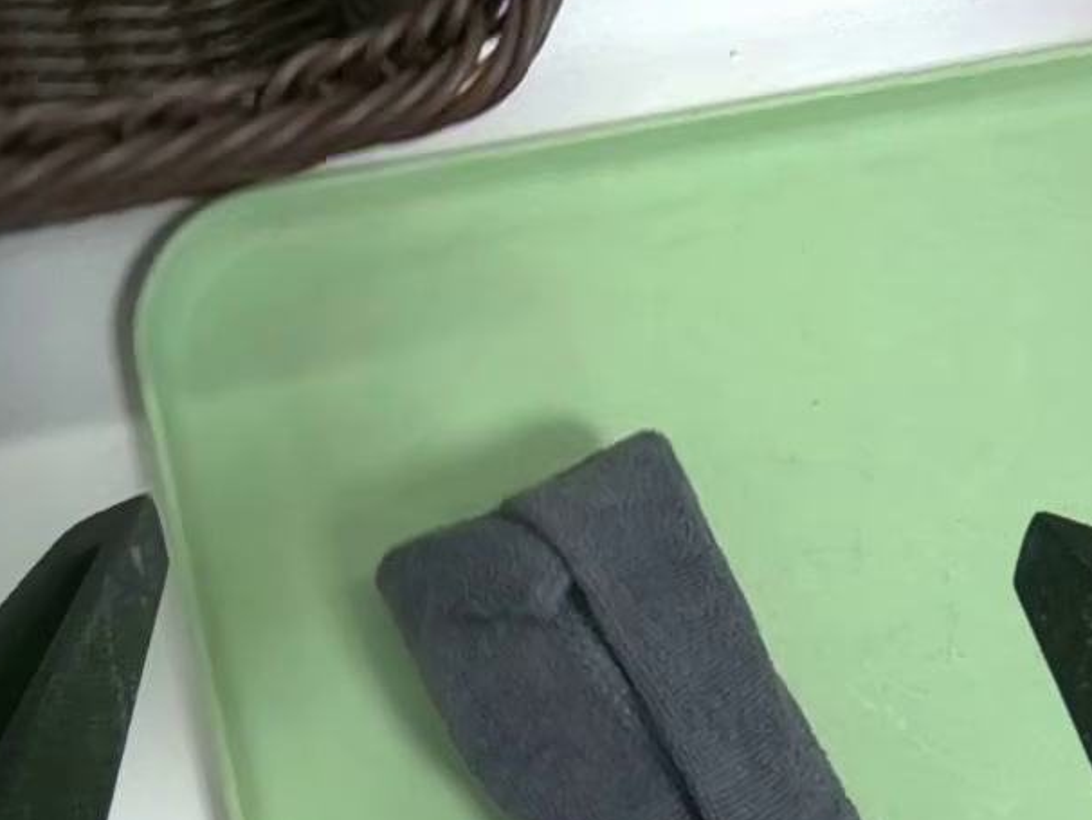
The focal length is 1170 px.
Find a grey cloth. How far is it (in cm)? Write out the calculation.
Location: (631, 736)
Edge pixels: (503, 813), (778, 674)
Span in the image = √((778 - 503)² + (813 - 674)²) = 308 px
Real span ≈ 6.1 cm
Distance from the camera = focal length × real span / span in the image = 1170 × 6.1 / 308 = 23.2 cm
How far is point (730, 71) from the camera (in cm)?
28.8
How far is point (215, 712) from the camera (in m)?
0.265
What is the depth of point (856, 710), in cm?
27.6
